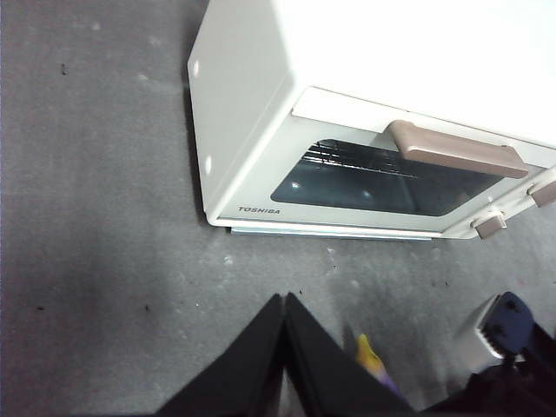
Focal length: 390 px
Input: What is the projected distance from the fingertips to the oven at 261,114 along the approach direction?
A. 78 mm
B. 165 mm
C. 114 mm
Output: B.
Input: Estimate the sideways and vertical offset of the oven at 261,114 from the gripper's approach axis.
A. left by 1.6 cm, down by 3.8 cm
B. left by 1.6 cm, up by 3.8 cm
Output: B.
